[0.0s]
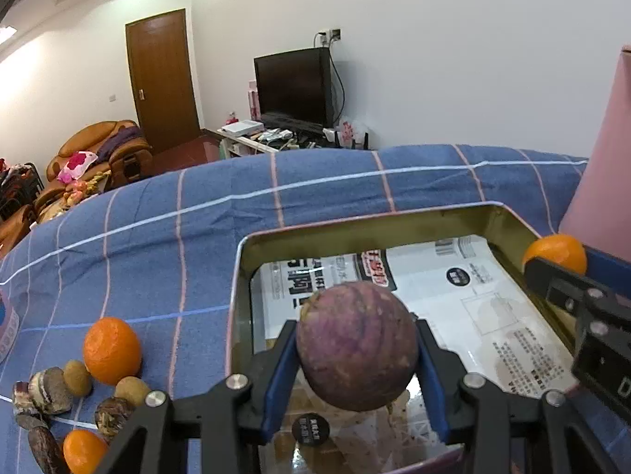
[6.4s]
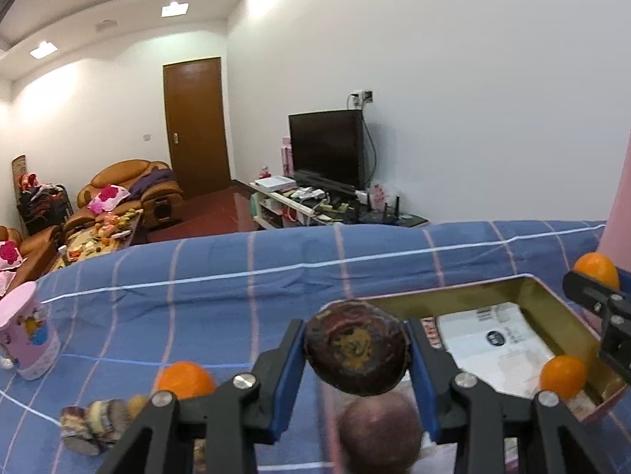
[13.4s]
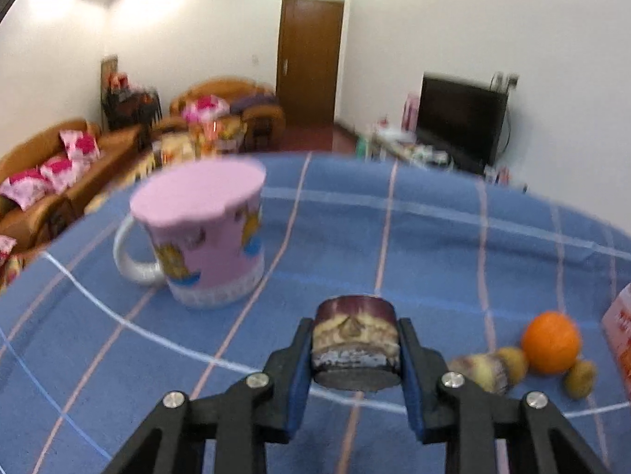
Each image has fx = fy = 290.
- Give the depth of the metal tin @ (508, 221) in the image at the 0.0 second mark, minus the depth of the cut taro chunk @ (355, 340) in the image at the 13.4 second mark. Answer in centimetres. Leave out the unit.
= 10.9
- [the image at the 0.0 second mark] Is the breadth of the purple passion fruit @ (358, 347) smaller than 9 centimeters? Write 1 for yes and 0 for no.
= 1
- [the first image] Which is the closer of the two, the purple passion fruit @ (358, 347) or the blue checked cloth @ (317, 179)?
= purple passion fruit
